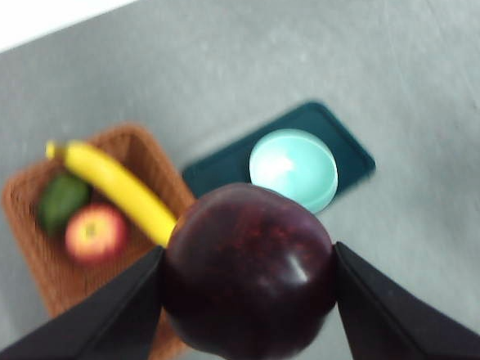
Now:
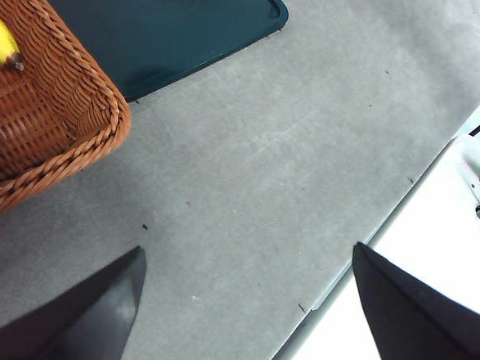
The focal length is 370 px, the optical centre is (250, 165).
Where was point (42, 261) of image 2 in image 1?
out of view
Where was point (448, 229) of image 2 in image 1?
out of view
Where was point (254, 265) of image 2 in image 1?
out of view
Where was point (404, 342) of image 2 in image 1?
on the gripper
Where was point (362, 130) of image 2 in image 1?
[445, 271]
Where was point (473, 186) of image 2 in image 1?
out of view
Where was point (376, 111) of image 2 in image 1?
[461, 251]
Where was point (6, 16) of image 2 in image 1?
[175, 213]
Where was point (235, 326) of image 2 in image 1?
out of view
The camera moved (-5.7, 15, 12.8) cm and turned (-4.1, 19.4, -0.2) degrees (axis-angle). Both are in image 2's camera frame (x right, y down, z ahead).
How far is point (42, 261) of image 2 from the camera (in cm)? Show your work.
Same point in image 1: out of view, so can't triangulate
Depth by eye ≈ 27.7 cm
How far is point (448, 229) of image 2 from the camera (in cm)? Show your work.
Same point in image 1: out of view, so can't triangulate
Depth by eye ≈ 44.5 cm
